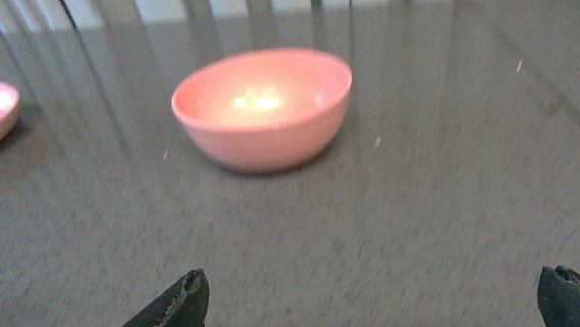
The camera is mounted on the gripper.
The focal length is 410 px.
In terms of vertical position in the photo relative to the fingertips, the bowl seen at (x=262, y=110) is further up.
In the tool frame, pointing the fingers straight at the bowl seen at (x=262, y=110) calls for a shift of 69 millimeters left and 56 millimeters down.
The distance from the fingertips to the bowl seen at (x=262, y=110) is 293 millimeters.
